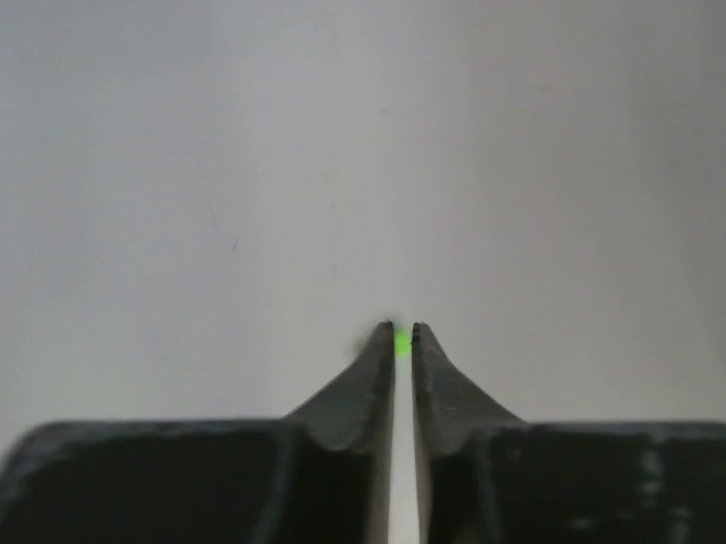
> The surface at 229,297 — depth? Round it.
I'd say 31 cm.
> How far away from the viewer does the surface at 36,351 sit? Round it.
31 cm, roughly.
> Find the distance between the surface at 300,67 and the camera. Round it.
Around 31 cm.
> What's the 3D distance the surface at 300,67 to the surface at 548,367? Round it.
approx 25 cm
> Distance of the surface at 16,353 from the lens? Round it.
The camera is 31 cm from the surface at 16,353.
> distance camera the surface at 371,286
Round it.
31 cm, roughly.
